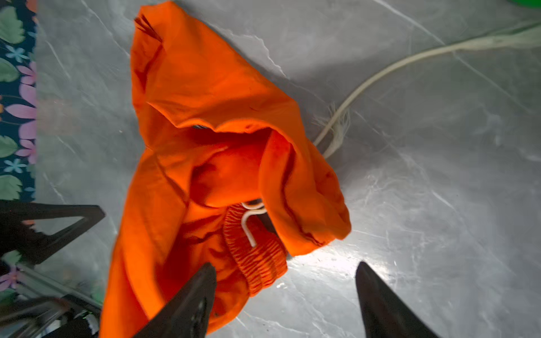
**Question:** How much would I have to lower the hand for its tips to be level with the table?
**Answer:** Roughly 13.4 centimetres.

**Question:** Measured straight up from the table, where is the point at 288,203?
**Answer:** Roughly 8.9 centimetres.

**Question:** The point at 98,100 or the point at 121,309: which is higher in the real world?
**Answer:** The point at 121,309.

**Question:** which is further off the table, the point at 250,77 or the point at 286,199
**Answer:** The point at 286,199.

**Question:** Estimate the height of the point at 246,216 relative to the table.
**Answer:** Roughly 5.1 centimetres.

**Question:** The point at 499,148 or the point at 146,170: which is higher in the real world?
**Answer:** The point at 146,170.

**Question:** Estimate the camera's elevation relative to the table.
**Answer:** Roughly 22.2 centimetres.

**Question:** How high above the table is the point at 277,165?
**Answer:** Roughly 8.6 centimetres.

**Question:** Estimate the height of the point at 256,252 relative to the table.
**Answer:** Roughly 5.6 centimetres.

